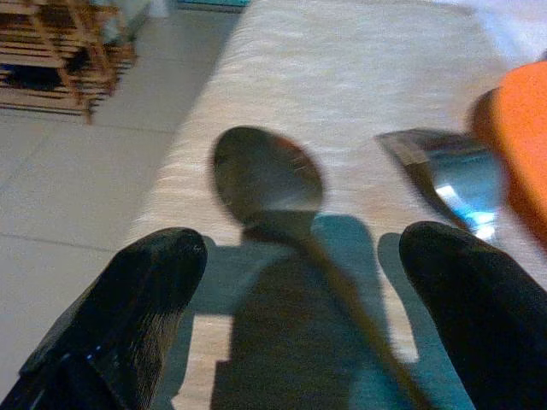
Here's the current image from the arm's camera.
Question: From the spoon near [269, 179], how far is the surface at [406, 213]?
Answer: 0.060 m

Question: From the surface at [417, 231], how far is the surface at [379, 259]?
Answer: 0.038 m

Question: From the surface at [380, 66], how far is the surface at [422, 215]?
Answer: 0.124 m

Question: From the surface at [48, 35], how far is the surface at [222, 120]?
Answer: 1.055 m

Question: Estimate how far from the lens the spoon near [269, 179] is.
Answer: 0.151 m

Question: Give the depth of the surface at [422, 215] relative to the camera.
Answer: 0.144 m

